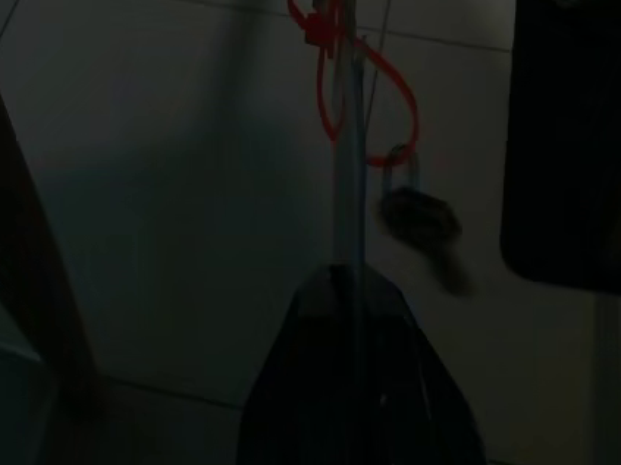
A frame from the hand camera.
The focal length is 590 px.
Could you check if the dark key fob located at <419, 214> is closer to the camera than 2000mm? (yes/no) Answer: Yes.
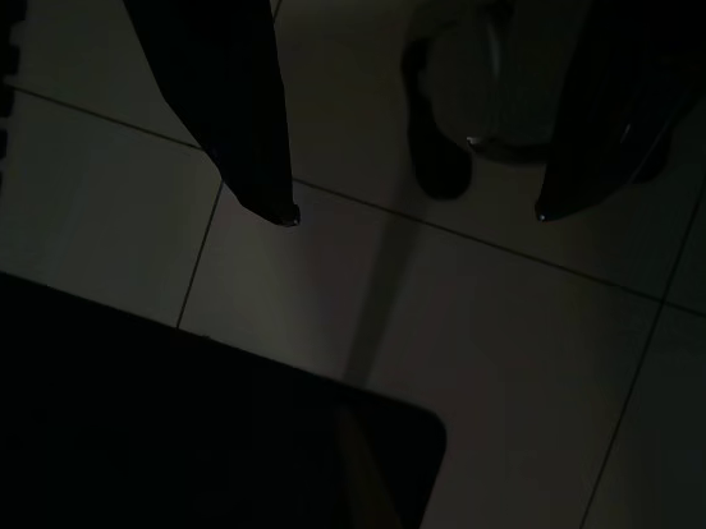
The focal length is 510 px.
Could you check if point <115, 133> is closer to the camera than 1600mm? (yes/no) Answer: Yes.
